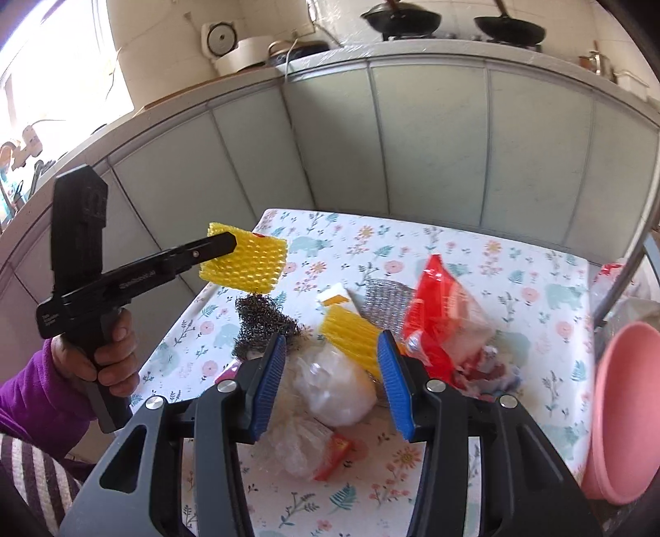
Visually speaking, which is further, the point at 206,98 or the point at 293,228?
the point at 206,98

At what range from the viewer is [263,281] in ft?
0.71

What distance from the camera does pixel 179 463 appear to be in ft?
0.16

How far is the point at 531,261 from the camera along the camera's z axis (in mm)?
242

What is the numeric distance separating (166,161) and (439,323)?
72.5cm

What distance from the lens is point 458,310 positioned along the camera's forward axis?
170mm

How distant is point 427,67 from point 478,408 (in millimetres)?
883

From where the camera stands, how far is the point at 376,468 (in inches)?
6.06

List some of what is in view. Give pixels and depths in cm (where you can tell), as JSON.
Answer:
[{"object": "steel wool scourer", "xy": [264, 326], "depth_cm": 21.3}, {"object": "crumpled clear plastic bag", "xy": [336, 388]}, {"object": "net", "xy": [248, 264]}, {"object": "red snack bag", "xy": [437, 314]}, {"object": "pink bucket", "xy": [623, 413]}]

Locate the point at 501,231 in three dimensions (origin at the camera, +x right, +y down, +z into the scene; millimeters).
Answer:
(691, -165, 851)

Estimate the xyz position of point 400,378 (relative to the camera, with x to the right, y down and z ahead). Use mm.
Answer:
(25, 38, 83)

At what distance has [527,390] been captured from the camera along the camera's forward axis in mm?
159

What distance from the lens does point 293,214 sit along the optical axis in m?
0.41

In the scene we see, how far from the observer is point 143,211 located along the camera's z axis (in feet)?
1.69

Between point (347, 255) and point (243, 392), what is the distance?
0.881 feet

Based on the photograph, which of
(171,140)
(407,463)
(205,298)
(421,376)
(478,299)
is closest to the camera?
(421,376)

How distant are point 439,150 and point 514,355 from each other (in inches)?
31.17

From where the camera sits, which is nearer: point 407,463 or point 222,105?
point 407,463
